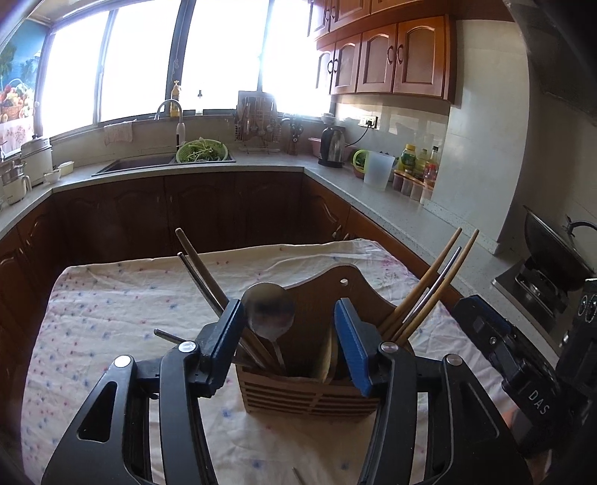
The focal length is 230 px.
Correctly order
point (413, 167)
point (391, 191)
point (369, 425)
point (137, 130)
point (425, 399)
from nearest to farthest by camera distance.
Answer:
point (369, 425) → point (425, 399) → point (391, 191) → point (413, 167) → point (137, 130)

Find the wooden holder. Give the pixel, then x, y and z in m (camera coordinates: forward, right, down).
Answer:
[309,388], at (0.162, 0.018, 0.117)

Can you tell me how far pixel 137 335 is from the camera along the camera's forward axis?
27.6 cm

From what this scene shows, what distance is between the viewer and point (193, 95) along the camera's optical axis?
1289mm

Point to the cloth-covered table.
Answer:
(112, 298)

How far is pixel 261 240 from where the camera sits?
1.31 meters

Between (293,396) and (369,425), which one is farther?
(369,425)

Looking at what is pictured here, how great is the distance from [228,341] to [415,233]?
2.081 feet

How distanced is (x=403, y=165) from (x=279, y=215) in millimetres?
733

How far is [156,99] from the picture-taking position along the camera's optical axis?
4.152ft

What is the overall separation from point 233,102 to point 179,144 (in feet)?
1.83

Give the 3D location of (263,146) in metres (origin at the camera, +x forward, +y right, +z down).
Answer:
(1.420, -0.153, -0.652)

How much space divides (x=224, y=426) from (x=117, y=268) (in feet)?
1.19

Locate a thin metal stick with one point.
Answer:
(170,335)

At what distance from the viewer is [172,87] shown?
1247mm

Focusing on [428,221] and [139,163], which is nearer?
[428,221]

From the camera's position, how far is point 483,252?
537 millimetres

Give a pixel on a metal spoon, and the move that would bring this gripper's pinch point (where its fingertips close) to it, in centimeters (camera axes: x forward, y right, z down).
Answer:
[268, 309], offset (0.4, -1.1, 0.4)

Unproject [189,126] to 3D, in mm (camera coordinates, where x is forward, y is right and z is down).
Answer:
(1304, -654, -795)

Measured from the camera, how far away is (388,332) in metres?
0.19

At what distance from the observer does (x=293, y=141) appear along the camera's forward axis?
143.2 centimetres
